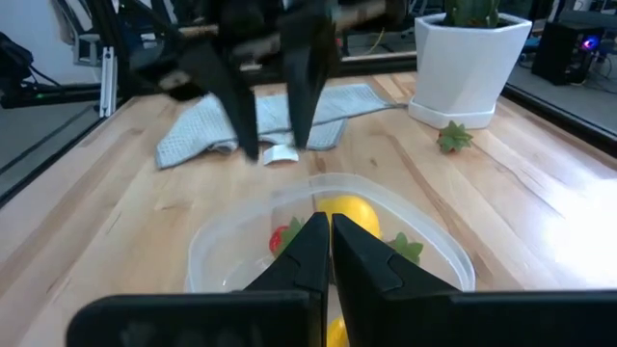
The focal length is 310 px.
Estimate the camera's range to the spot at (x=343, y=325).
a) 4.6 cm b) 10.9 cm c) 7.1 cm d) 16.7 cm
d
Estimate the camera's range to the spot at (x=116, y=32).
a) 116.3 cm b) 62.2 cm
b
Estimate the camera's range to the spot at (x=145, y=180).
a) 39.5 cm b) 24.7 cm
a
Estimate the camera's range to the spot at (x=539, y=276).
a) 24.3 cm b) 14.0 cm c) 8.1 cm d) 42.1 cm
a
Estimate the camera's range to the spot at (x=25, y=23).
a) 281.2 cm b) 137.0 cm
a
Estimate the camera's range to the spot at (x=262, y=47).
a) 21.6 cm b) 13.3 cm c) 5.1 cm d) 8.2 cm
a
